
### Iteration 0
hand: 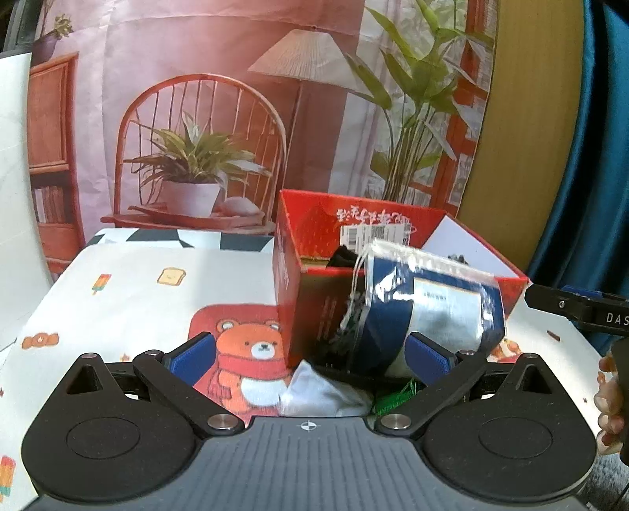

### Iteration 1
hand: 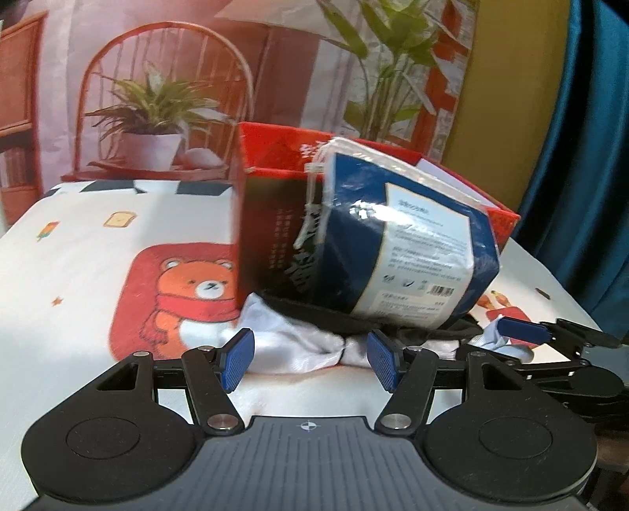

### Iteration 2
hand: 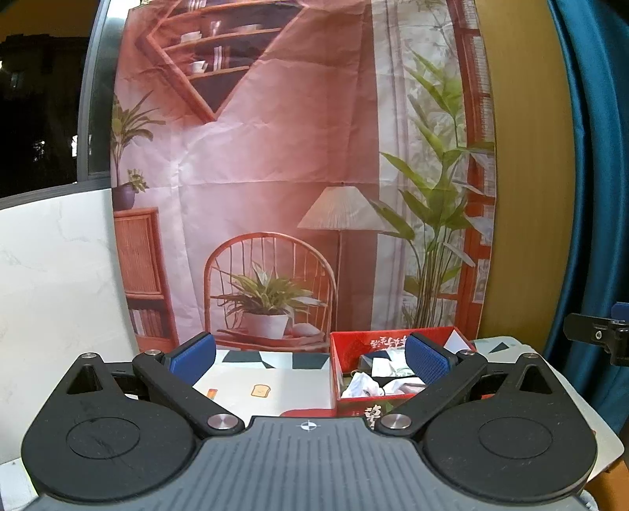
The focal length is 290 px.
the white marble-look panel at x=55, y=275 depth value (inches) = 29
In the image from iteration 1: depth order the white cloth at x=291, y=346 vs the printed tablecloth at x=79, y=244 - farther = printed tablecloth
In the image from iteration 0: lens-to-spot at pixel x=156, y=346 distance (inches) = 11
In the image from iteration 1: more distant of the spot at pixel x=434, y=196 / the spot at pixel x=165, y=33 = spot at pixel x=165, y=33
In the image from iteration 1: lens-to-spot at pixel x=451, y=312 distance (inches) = 9
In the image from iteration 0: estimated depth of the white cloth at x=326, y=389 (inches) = 9
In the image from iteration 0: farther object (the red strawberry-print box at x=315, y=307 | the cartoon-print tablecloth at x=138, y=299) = cartoon-print tablecloth
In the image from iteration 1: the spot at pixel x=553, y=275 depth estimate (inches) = 19
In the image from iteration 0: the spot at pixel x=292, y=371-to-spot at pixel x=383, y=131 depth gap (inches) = 12
